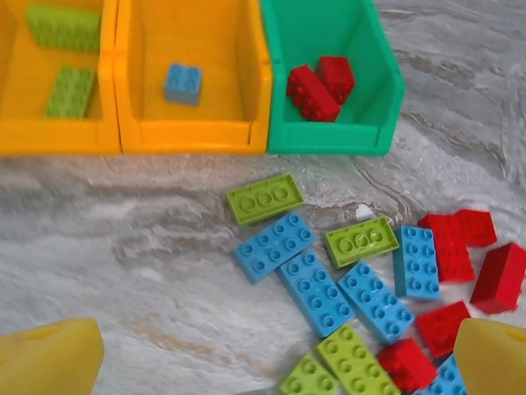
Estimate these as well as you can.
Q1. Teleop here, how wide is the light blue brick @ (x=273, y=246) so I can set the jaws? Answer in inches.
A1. roughly 1.2 in

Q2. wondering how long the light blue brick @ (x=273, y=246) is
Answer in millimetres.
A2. 66 mm or so.

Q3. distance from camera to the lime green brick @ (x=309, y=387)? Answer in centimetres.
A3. 25.0 cm.

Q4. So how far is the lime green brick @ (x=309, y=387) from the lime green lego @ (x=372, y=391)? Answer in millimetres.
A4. The distance is about 48 mm.

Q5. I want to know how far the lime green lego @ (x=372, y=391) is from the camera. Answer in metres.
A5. About 0.259 m.

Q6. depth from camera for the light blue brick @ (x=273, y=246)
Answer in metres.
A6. It's 0.291 m away.

